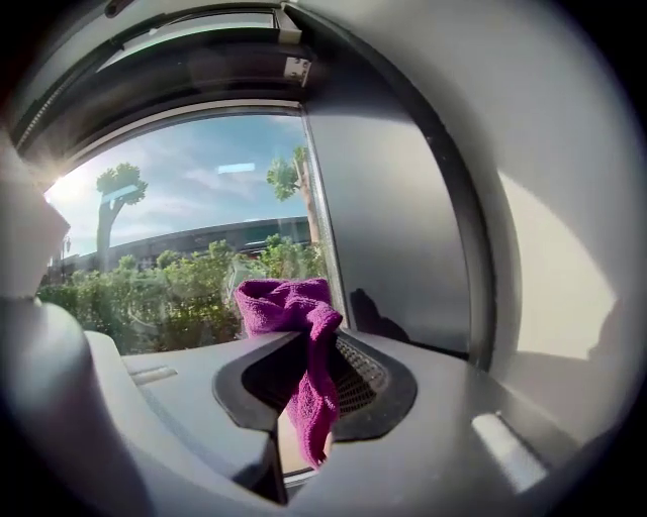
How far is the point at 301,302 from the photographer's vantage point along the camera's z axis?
0.102 meters

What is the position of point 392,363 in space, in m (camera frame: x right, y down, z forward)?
(0.033, 0.051, 0.058)

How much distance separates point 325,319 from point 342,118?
0.167 metres

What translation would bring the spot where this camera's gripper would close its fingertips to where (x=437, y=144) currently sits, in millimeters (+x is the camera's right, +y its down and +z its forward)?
(63, -105, -53)

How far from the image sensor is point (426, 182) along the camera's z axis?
64 mm

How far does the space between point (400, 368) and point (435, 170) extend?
93 millimetres

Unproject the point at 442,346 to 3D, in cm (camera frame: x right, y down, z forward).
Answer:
(6.7, 5.2, 6.3)

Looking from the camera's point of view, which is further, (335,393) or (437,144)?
(335,393)

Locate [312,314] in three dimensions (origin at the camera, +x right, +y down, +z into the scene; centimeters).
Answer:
(-0.5, 4.1, 9.6)

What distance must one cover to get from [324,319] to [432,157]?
0.109 meters

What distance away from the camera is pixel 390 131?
7.5cm

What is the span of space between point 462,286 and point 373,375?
0.195ft

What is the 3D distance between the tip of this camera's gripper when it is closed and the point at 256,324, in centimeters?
4.0

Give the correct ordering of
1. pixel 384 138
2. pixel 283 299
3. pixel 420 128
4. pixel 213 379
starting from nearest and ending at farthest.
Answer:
pixel 213 379
pixel 420 128
pixel 384 138
pixel 283 299

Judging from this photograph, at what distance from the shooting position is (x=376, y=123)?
82 mm

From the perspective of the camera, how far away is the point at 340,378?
0.085 meters

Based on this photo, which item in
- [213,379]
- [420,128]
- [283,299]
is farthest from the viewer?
[283,299]

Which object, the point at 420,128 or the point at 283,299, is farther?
the point at 283,299

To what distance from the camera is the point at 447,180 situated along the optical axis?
0.055m

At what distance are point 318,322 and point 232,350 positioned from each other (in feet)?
0.170

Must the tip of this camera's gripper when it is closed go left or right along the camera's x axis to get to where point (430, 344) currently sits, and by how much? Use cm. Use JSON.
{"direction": "right", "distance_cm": 7.1}

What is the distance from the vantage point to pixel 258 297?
112 millimetres

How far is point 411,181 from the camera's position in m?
0.071

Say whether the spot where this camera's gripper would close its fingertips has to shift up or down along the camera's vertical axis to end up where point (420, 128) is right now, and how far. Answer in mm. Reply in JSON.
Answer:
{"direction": "up", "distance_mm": 118}

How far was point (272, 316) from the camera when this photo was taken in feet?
0.314

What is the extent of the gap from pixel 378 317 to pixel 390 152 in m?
0.115
